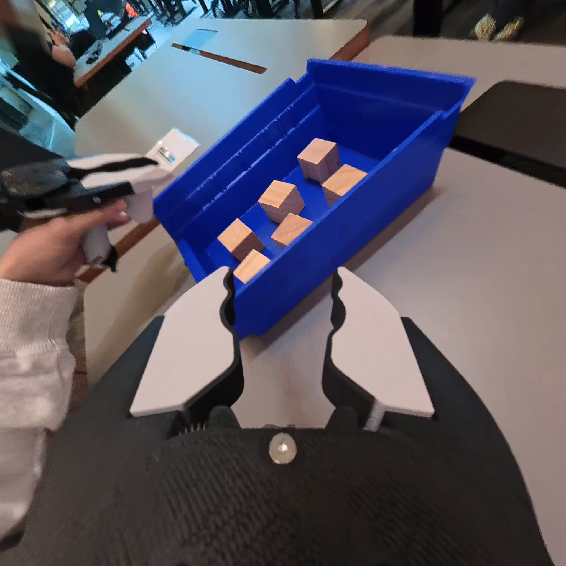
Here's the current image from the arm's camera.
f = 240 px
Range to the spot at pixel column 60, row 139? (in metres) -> 4.090 m.
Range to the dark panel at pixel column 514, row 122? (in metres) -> 0.266 m.
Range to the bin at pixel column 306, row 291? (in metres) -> 0.263 m.
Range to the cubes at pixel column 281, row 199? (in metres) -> 0.300 m.
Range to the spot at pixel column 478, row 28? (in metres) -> 1.272 m.
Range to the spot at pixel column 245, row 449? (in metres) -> 0.049 m.
